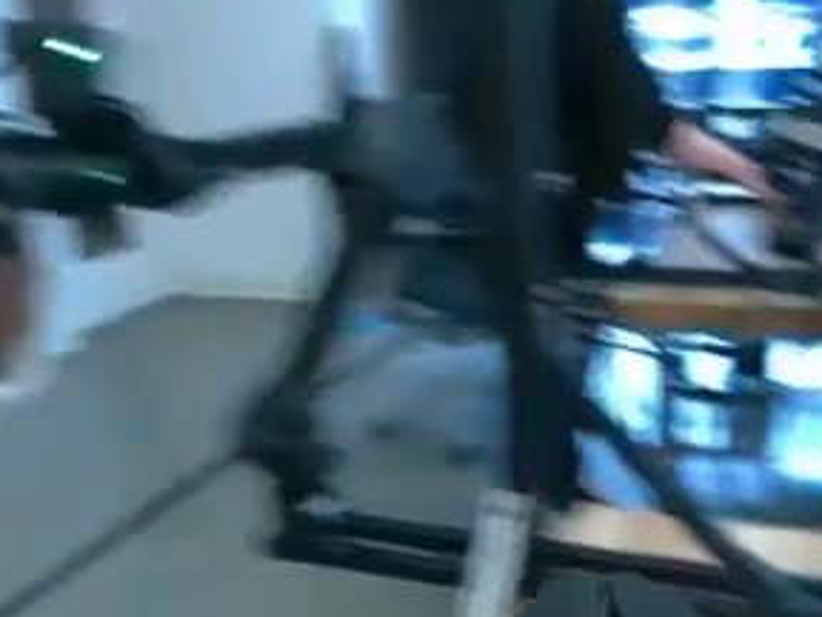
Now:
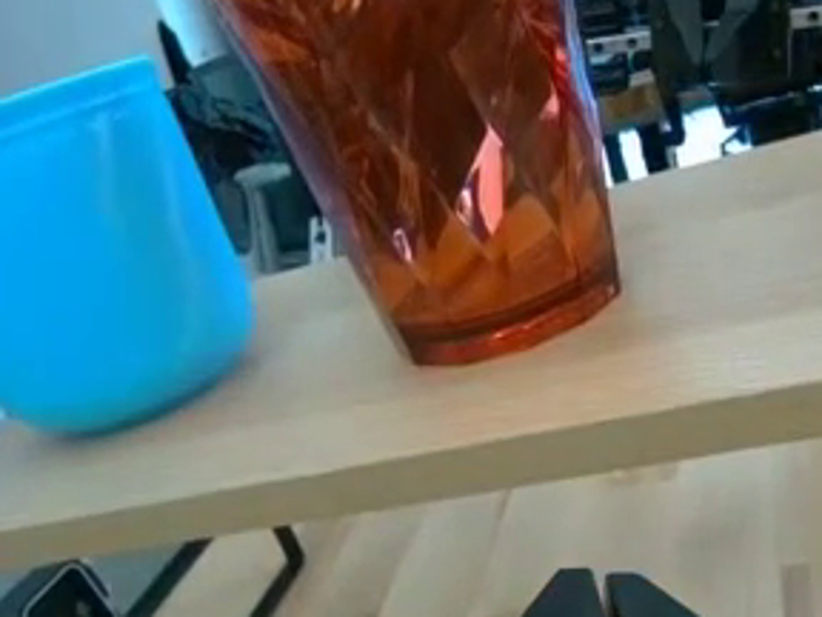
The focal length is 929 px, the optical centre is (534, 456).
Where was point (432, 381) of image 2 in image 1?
out of view
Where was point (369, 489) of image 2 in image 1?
out of view
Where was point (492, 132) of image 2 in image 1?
out of view
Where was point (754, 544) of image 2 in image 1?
out of view
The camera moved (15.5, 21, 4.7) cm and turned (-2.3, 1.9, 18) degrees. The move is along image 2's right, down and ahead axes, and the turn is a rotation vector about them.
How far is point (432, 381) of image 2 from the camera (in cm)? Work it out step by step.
Match in image 1: out of view, so can't triangulate
Depth by eye ≈ 23.0 cm
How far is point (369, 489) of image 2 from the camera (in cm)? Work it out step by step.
Match in image 1: out of view, so can't triangulate
Depth by eye ≈ 20.0 cm
